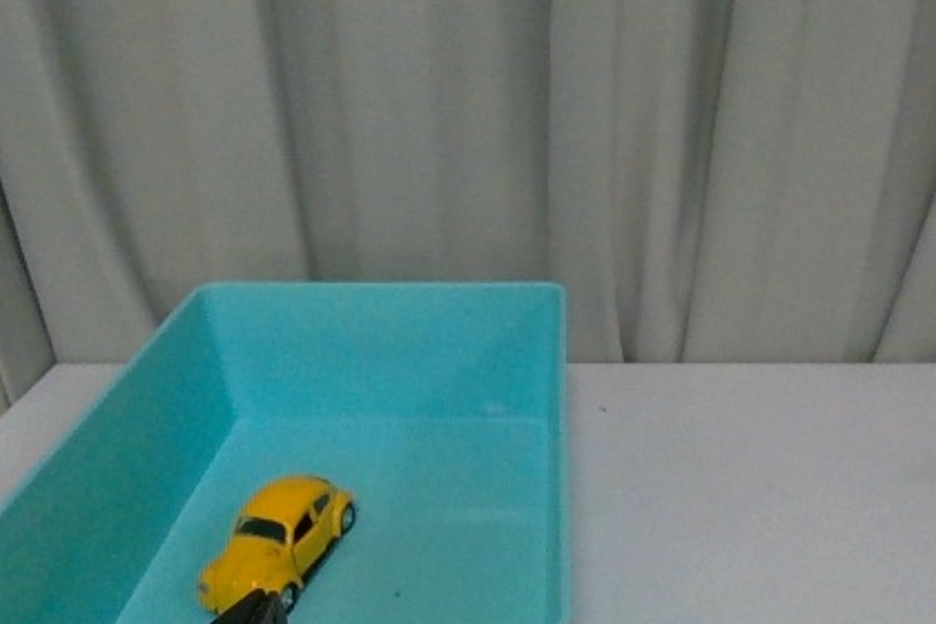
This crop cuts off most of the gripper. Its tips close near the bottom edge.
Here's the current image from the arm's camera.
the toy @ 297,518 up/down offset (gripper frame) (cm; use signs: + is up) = -20.3
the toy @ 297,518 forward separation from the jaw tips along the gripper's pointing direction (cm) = 28.6
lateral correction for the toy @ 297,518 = left
